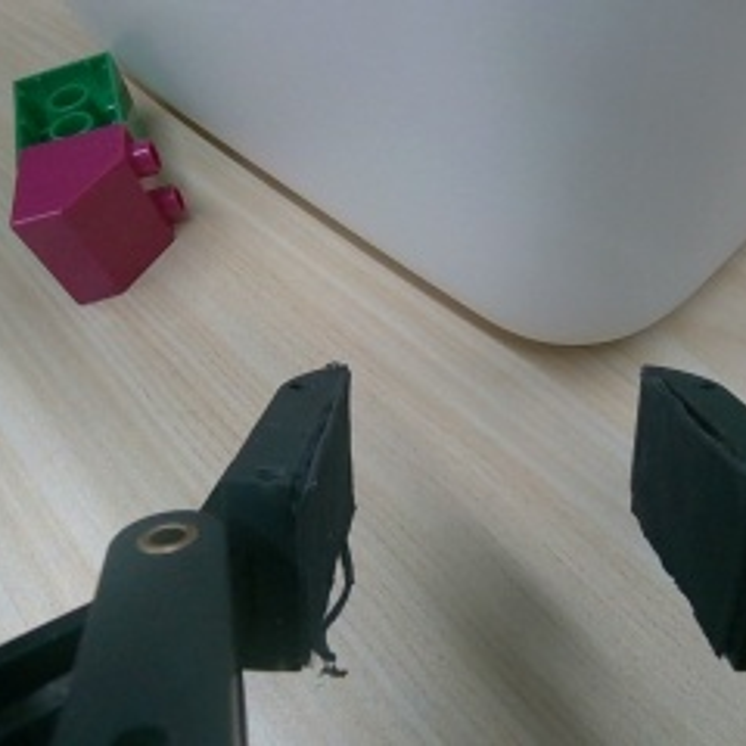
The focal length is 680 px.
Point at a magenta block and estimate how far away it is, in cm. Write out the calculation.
Location: (91, 222)
Edges: (34, 253), (154, 149)
Size in the image = √((154 - 34)² + (253 - 149)²) = 159 px
True size ≈ 4.1 cm
Depth = focal length × true size / size in the image = 680 × 4.1 / 159 = 17.5 cm
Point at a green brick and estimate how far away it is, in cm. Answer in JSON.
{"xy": [73, 101], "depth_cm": 21.3}
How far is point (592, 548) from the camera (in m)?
0.137
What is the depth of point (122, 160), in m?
0.176
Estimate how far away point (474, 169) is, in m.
0.115
